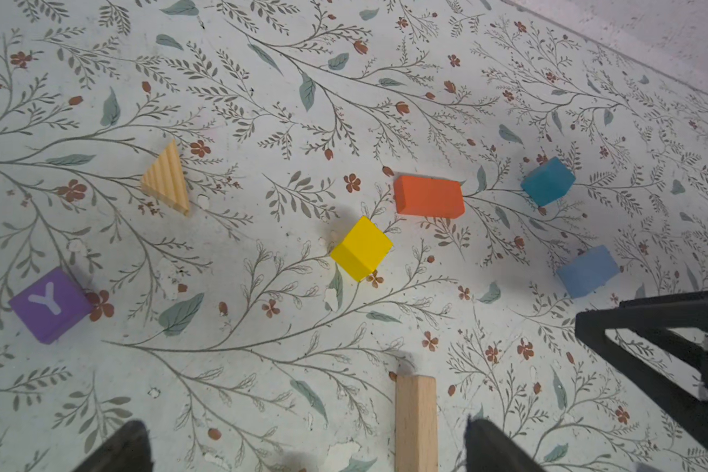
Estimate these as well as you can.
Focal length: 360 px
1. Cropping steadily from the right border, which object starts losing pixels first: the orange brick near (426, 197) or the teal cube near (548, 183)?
the teal cube
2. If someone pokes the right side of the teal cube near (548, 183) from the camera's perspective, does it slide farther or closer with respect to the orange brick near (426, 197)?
closer
